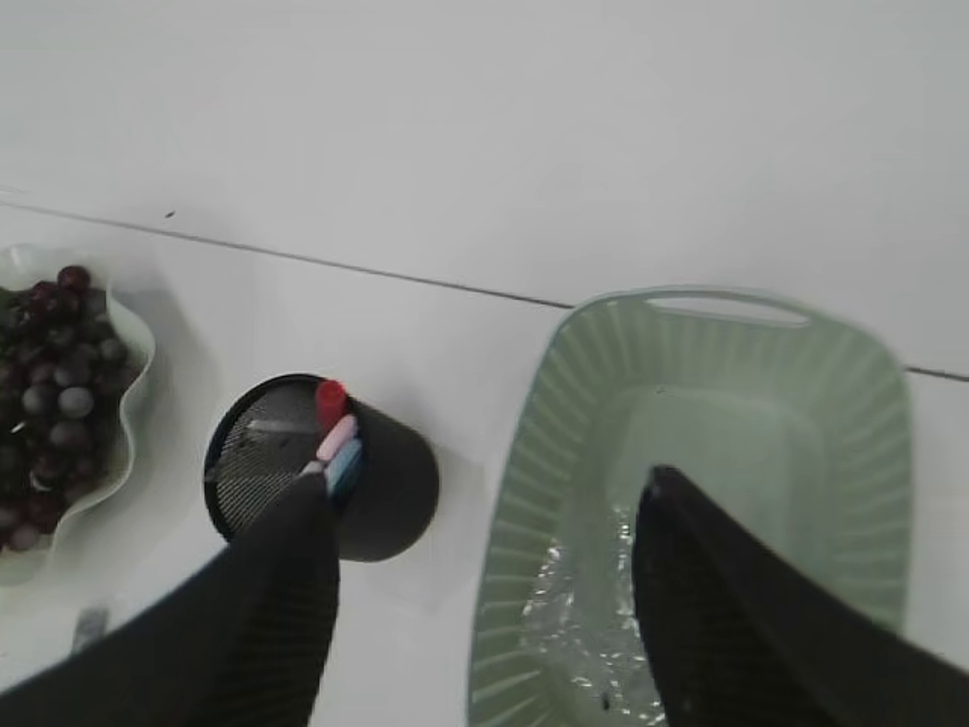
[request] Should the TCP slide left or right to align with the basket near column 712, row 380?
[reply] right
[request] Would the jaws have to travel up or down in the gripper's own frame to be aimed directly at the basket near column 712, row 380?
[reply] down
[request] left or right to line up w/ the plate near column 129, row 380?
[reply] left
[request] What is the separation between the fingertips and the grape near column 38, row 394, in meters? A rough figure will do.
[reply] 0.40
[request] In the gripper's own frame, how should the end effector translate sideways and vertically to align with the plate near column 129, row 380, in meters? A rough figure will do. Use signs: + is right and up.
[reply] (-0.21, -0.15)
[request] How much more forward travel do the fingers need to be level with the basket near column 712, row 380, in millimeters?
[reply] 240
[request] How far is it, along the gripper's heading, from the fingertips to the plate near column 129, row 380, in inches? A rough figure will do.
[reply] 13
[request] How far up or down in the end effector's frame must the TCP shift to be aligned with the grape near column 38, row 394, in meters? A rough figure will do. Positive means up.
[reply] -0.14
